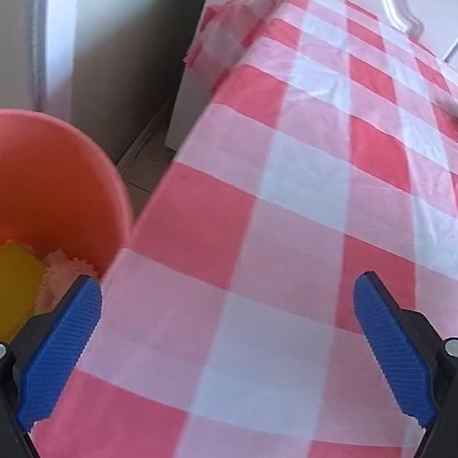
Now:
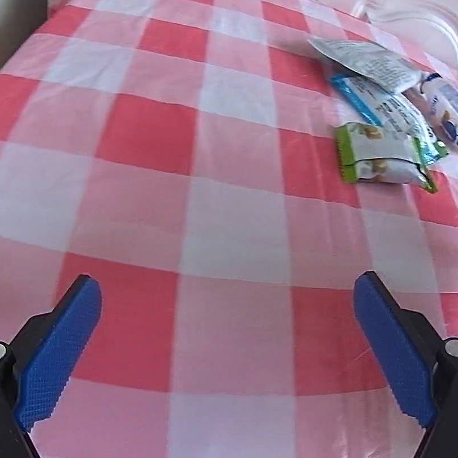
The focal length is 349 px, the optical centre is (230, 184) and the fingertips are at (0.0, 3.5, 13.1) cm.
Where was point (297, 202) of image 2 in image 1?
out of view
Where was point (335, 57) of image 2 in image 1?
out of view
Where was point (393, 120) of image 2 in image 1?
out of view
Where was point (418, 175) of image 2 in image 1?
out of view
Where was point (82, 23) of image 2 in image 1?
[299, 40]
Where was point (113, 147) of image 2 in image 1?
[360, 159]
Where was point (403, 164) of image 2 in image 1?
out of view
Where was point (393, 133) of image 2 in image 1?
out of view
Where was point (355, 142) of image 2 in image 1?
out of view
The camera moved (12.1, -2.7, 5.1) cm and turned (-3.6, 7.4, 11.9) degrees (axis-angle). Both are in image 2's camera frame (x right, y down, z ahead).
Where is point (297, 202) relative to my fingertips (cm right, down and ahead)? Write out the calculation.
In image 1: out of view, so can't triangulate
Depth by eye ≈ 20.4 cm
Right of the camera = (x - centre x) * depth / focal length = (297 - 230) * 20.4 / 349 = 3.9 cm
Down from the camera = (y - centre y) * depth / focal length = (202 - 184) * 20.4 / 349 = 1.1 cm
From the fingertips = (right, down, depth) - fingertips = (3.9, 1.1, 20.4) - (0.0, 3.5, 13.1) = (3.9, -2.4, 7.3) cm
If I closed now, would that point be between the fingertips? no
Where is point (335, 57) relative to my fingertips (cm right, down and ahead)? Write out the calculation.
In image 1: out of view, so can't triangulate
Depth by eye ≈ 29.4 cm
Right of the camera ≈ 9.6 cm
Down from the camera ≈ -11.5 cm
From the fingertips = (right, down, depth) - fingertips = (9.6, -11.5, 29.4) - (0.0, 3.5, 13.1) = (9.6, -15.0, 16.3) cm
If I closed now, would that point be between the fingertips? no
